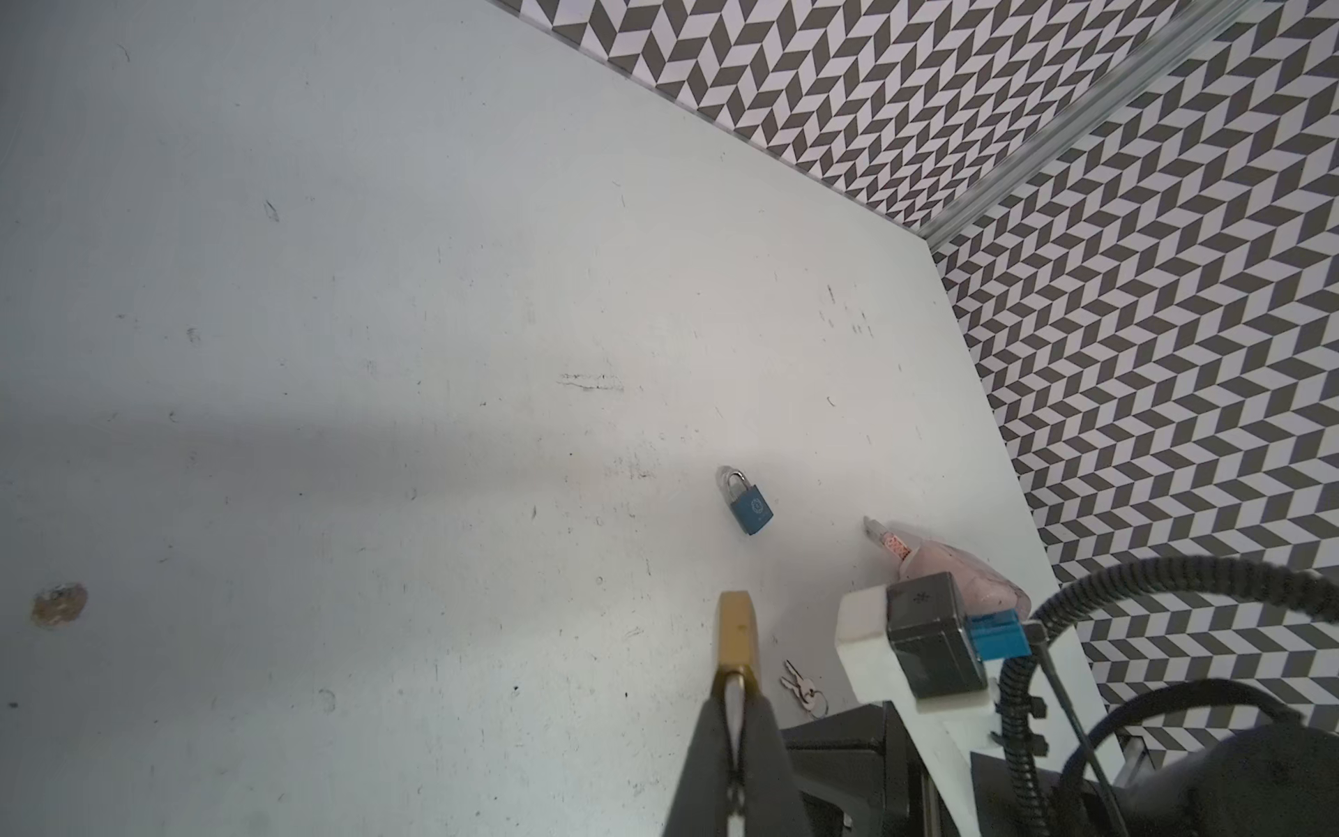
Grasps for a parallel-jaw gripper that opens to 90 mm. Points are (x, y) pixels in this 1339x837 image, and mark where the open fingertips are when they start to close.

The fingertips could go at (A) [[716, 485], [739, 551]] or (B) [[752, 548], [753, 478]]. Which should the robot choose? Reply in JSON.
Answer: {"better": "B", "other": "slips"}

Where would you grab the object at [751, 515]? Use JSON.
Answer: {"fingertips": [[736, 478], [761, 541]]}

